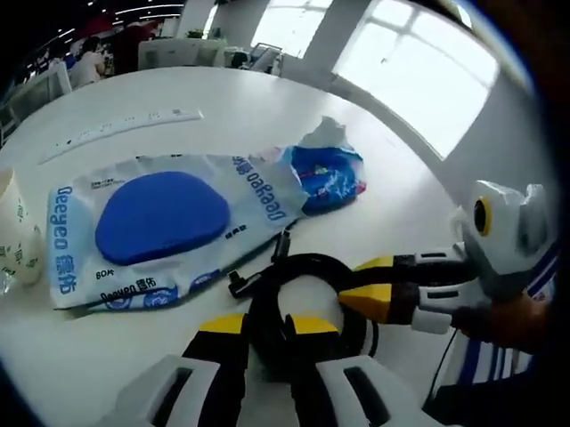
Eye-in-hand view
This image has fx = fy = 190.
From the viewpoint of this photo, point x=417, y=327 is 0.092 metres away.
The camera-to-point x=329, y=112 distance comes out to 0.415 metres.
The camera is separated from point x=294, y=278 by 0.147 metres.
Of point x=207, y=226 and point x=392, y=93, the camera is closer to point x=207, y=226.
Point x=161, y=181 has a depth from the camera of 0.140 metres.
